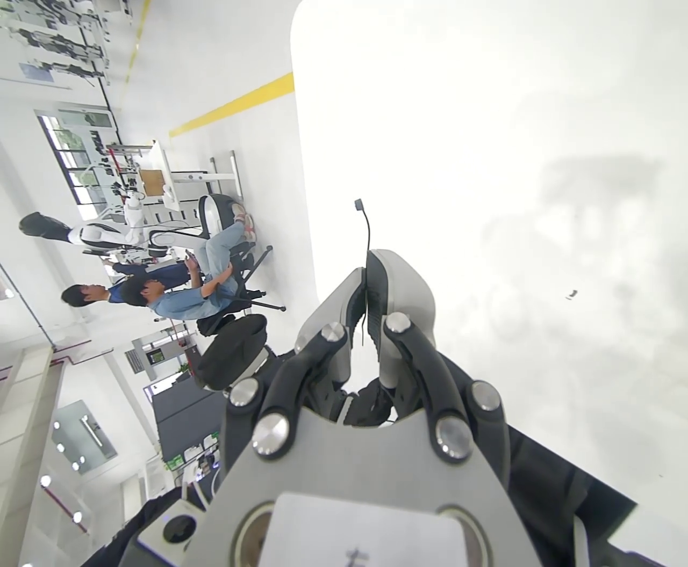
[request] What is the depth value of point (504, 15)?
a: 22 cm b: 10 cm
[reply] a
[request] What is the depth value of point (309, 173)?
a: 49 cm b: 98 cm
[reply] a
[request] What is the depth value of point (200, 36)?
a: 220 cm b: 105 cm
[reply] a
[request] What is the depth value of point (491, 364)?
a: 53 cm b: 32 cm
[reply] b
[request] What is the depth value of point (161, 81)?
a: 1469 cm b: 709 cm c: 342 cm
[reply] c
